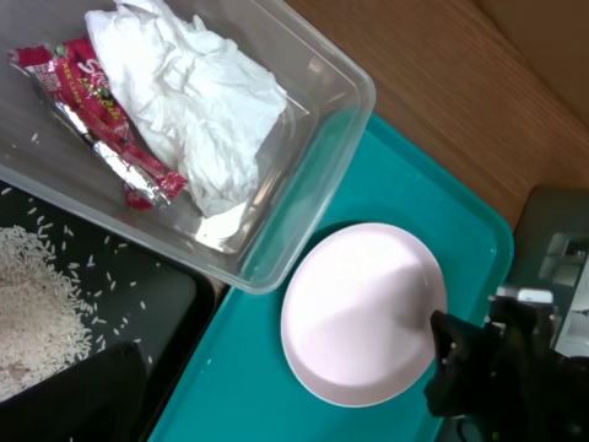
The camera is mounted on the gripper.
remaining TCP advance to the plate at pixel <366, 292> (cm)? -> 28.0 cm forward.
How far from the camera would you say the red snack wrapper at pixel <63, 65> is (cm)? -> Somewhere near 27.1 cm.
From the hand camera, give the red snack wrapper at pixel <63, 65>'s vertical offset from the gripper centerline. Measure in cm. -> I'd say 4.9 cm up.
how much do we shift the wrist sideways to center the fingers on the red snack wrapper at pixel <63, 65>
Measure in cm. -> About 18.8 cm left, I think.
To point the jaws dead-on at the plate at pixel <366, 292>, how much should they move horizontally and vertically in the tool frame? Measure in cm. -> It's 3.2 cm right and 18.4 cm down.
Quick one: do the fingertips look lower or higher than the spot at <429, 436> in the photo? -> The fingertips are higher in the photo.
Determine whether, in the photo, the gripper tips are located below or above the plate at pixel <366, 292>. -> The gripper tips appear below the plate at pixel <366, 292> in the photo.
